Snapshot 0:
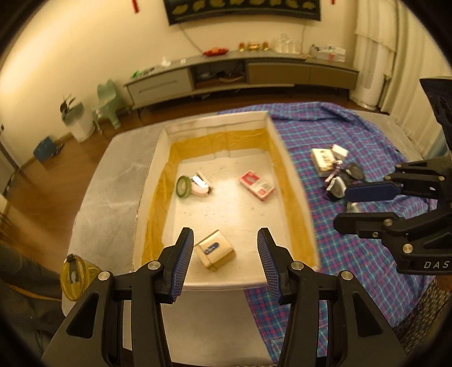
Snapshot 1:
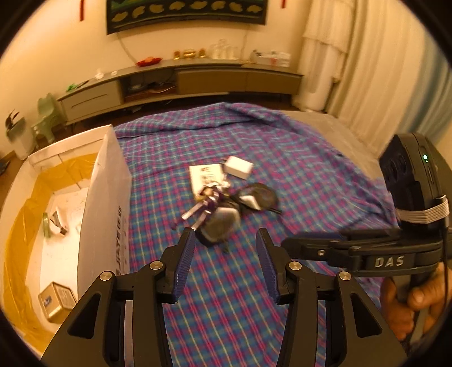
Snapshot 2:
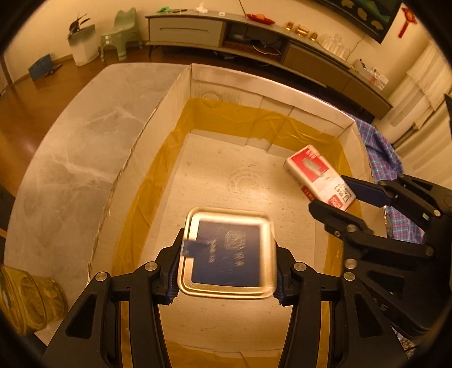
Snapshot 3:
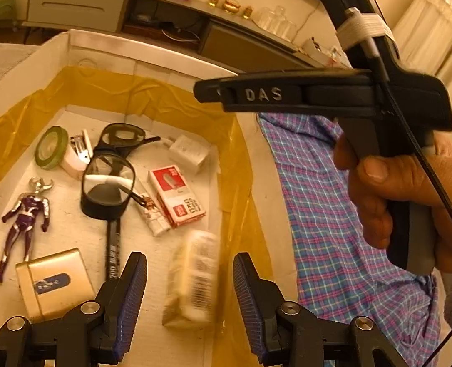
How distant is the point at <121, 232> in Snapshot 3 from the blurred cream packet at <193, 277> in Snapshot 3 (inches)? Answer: 3.7
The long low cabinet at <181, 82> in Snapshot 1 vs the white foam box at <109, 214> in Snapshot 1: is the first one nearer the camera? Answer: No.
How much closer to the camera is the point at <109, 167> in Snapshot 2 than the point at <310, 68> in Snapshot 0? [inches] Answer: 35.1
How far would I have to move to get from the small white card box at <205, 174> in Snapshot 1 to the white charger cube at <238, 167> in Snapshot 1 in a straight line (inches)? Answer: 2.5
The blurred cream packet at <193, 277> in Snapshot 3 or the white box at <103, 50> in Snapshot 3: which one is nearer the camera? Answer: blurred cream packet
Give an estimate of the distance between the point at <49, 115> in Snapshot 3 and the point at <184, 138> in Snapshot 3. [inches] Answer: 6.9
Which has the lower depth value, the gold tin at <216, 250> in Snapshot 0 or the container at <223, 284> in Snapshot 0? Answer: container
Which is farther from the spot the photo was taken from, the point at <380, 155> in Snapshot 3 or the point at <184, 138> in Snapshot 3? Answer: point at <184, 138> in Snapshot 3
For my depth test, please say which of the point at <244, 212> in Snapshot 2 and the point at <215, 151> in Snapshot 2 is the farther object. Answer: point at <215, 151> in Snapshot 2
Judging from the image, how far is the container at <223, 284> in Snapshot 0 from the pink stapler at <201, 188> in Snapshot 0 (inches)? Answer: 8.7
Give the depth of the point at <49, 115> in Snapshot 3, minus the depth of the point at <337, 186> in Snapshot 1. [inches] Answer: -3.1
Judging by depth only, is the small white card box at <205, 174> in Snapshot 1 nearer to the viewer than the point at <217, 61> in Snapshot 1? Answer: Yes.
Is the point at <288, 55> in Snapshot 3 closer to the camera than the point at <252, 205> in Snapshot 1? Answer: No.
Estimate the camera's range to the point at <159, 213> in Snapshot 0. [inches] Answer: 11.0
